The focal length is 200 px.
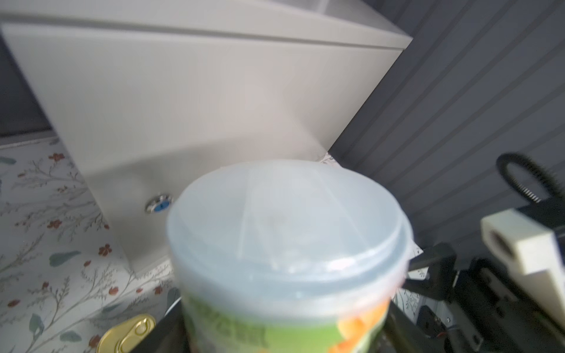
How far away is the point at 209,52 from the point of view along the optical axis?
0.408 ft

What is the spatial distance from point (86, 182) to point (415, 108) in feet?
2.13

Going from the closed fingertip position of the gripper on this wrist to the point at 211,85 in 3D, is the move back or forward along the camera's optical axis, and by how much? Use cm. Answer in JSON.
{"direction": "forward", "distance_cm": 5.0}

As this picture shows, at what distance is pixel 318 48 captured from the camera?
20.1 centimetres

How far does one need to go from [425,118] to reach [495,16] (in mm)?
204

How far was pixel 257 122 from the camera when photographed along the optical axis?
224mm

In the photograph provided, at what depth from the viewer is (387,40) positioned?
1.019ft

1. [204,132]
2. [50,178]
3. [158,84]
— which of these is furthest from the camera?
[50,178]

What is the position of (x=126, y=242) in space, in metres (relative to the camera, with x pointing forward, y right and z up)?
(0.213, -0.168, -0.066)

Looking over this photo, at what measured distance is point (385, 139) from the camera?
608 mm

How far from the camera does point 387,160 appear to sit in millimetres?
624

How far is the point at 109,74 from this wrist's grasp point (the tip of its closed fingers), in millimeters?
130

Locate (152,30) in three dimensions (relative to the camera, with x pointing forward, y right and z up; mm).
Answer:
(97, -64, 67)

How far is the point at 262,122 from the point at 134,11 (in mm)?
151

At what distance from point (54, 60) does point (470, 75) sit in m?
0.65

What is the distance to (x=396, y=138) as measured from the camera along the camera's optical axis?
584 millimetres

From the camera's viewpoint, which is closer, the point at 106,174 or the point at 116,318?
the point at 106,174

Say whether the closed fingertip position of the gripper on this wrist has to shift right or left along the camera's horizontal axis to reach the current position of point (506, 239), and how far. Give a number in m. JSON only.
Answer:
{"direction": "right", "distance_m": 0.162}

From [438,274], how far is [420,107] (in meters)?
0.44

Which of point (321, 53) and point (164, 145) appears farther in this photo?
point (321, 53)

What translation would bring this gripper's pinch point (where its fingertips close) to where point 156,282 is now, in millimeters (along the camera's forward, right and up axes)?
(213, -194, -102)

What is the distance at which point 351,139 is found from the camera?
682 mm

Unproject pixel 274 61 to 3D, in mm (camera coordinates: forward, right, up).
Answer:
(170, -7, 92)

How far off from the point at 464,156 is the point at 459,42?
24.5 cm

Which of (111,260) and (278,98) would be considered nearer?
(278,98)

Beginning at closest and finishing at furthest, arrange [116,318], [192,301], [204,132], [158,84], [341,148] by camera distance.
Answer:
1. [192,301]
2. [158,84]
3. [204,132]
4. [116,318]
5. [341,148]

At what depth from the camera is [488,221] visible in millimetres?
154
